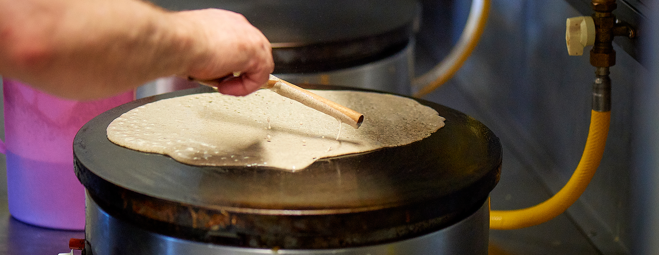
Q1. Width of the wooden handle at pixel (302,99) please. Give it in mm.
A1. 13 mm

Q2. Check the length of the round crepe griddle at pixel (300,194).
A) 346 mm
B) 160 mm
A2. A)

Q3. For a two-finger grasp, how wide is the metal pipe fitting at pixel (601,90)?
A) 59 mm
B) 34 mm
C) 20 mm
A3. C)

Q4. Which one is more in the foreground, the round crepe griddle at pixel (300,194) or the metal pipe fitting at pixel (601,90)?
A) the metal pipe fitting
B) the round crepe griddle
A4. B)

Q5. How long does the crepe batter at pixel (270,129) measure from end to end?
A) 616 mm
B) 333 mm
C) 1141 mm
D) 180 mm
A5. B)

